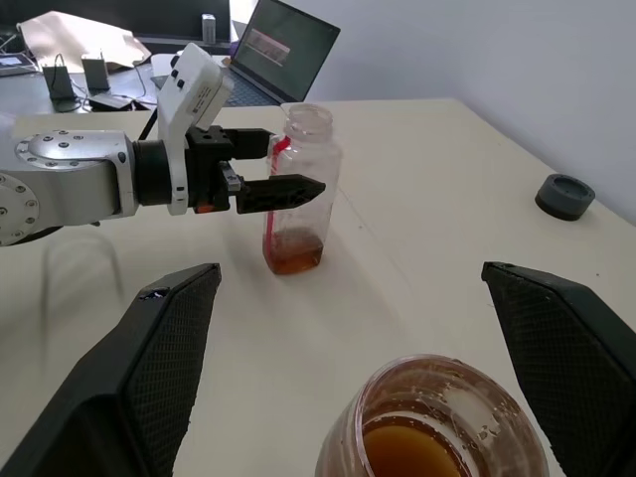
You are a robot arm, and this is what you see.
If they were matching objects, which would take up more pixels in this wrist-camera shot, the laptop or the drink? the drink
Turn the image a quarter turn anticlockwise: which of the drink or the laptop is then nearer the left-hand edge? the laptop
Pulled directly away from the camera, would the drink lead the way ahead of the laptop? no
